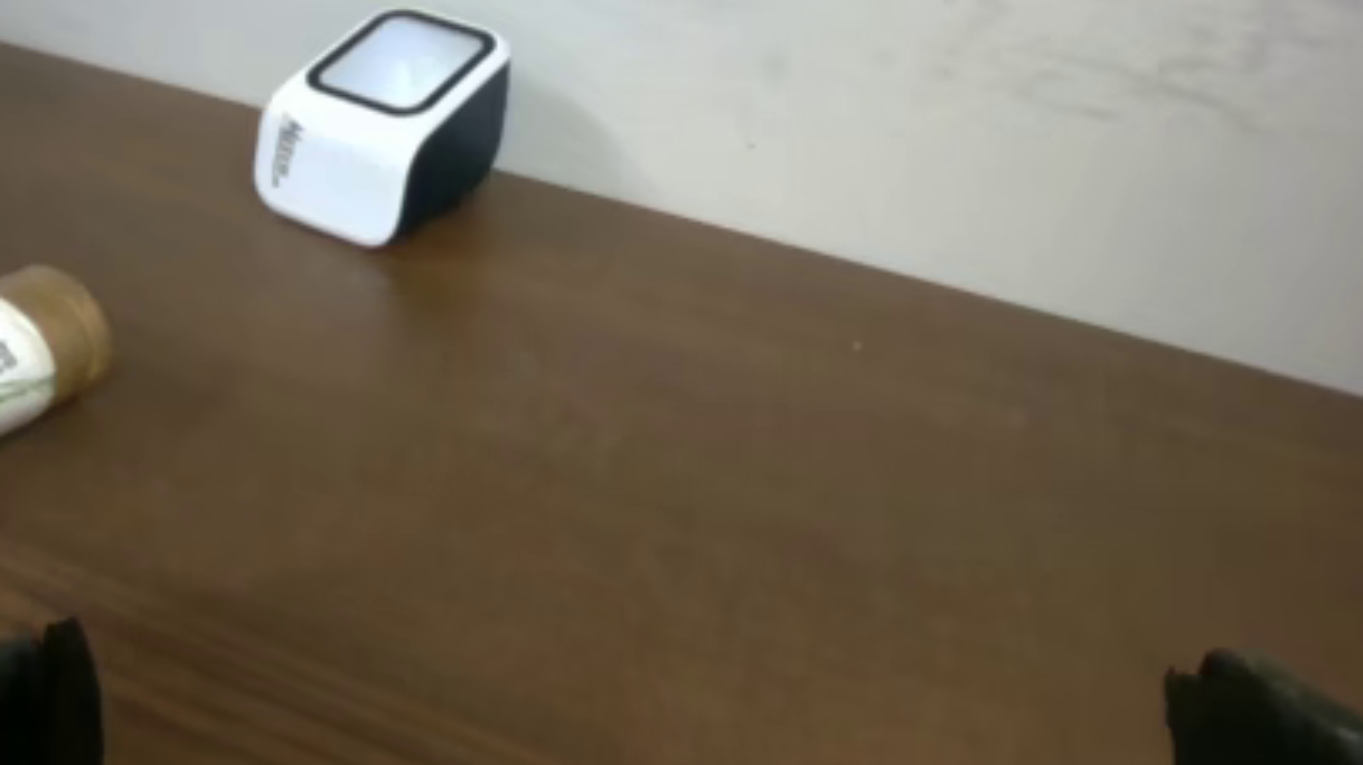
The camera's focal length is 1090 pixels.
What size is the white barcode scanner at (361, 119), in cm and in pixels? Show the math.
Actual size ≈ 12.2 cm
Endpoints: (274, 96), (495, 156)
Apparent size = √((495 - 274)² + (156 - 96)²) = 229 px
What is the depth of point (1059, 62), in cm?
55.9
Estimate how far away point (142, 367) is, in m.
0.430
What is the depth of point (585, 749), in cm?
30.5
